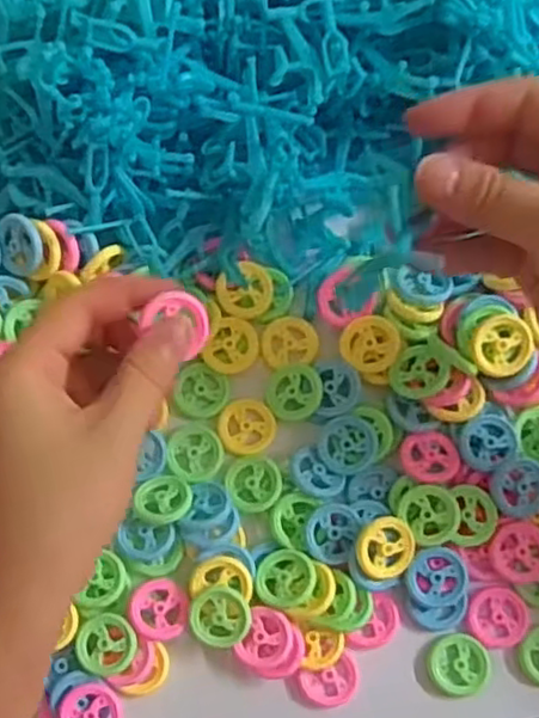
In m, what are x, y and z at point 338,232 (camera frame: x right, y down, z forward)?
(0.036, -0.065, 0.443)

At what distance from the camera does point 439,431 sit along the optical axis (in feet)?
1.317

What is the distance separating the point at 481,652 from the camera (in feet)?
1.223

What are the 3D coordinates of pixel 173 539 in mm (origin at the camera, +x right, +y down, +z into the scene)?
(-47, 89, 375)

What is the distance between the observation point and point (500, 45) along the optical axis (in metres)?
0.405

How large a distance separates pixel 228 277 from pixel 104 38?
123mm

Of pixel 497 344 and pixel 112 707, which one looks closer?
pixel 112 707

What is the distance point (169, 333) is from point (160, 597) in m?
0.137

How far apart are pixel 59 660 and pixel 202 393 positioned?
0.500ft

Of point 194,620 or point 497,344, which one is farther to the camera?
point 497,344

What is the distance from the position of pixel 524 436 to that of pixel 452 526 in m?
0.067

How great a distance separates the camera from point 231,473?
393 millimetres

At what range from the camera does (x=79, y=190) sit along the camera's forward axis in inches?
15.79

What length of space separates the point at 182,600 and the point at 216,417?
0.314 ft

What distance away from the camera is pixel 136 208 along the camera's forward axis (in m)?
0.409

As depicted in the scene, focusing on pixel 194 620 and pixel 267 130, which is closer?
pixel 194 620

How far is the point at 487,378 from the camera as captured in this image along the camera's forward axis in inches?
15.95

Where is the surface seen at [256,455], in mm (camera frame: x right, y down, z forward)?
(-7, 50, 397)

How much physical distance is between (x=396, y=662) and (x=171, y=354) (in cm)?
20.2

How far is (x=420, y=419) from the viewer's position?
405mm

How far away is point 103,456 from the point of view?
282mm
